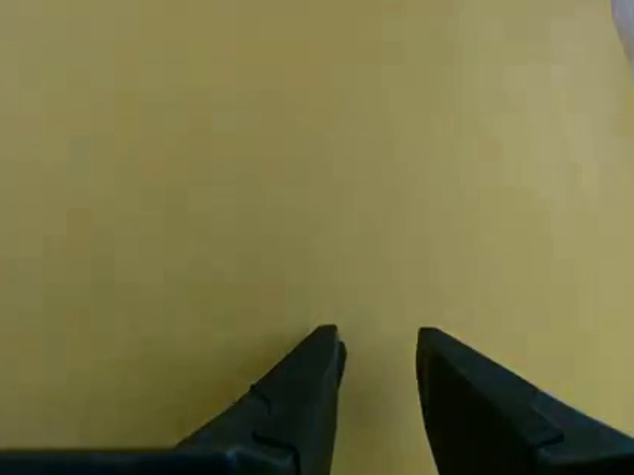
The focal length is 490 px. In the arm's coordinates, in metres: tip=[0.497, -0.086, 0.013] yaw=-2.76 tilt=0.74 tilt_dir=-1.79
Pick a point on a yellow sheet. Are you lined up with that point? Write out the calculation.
Yellow sheet: pixel (173, 174)
Where the gripper would land if it went straight down: (371, 355)
Error right in the picture ≈ -0.048 m
Error up in the picture ≈ 0.034 m
Picture right, in the arm's axes = (cos(yaw), sin(yaw)) = (cos(-2.76), sin(-2.76)) = (-0.928, -0.372)
Picture up, in the arm's axes = (-sin(yaw), cos(yaw)) = (0.372, -0.928)
Move = error right × picture right + error up × picture up = -0.048 × (-0.928, -0.372) + 0.034 × (0.372, -0.928) = (0.057, -0.014) m
Goal = tip + move = (0.497, -0.086) + (0.057, -0.014) = (0.554, -0.100) m
Distance to move = √(0.057² + (-0.014)²) = 0.059 m
Lined up (within 0.02 m)? 0.059 ≥ 0.02, so no
